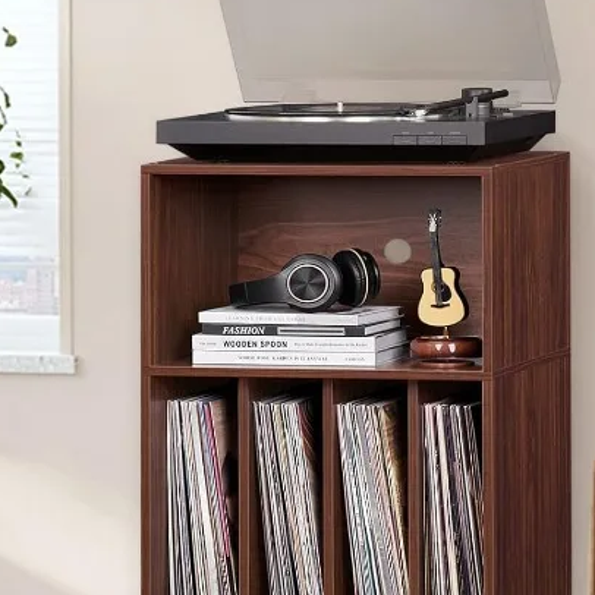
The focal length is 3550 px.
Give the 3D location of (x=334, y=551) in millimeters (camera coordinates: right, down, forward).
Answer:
(66, 449, 6262)

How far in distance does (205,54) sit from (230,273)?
446 millimetres

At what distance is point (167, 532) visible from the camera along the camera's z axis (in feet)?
20.9

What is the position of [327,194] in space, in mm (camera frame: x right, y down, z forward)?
(59, -202, 6936)

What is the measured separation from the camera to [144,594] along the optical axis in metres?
6.36

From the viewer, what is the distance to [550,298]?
6.66 m

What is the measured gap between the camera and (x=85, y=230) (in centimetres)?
715

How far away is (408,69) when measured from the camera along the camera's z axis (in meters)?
6.88

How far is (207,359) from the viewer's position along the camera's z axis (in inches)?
249

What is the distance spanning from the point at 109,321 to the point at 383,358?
39.3 inches

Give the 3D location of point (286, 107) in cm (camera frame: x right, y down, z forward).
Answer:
(-2, -35, 662)

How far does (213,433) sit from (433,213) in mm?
579

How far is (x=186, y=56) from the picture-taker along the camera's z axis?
707 centimetres

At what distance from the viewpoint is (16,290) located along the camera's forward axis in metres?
7.30

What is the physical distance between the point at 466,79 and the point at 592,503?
167 cm

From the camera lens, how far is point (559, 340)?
265 inches

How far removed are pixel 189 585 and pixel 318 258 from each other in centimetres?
63

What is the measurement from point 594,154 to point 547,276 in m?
0.34
